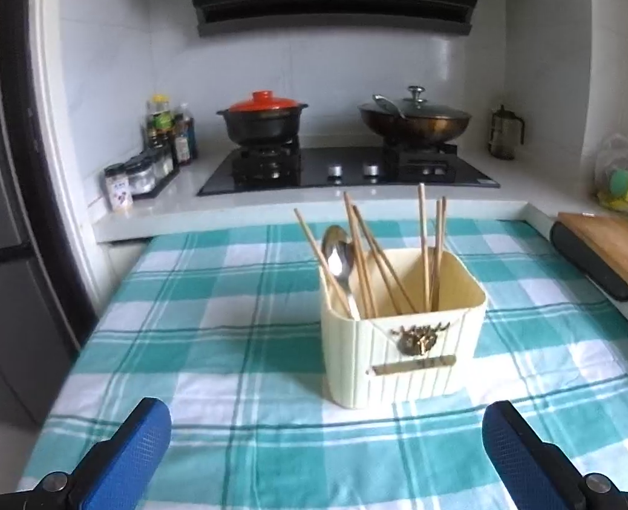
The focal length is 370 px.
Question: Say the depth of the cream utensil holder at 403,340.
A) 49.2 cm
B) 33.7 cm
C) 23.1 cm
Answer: B) 33.7 cm

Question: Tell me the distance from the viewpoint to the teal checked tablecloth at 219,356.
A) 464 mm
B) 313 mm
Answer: A) 464 mm

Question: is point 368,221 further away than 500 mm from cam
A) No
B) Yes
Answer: B) Yes

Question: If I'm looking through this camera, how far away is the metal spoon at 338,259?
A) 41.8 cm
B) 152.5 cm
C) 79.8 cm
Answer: A) 41.8 cm

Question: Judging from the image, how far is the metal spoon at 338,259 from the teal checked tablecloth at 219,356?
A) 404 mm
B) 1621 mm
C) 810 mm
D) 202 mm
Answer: D) 202 mm

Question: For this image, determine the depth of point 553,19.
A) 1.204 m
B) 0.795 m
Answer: B) 0.795 m

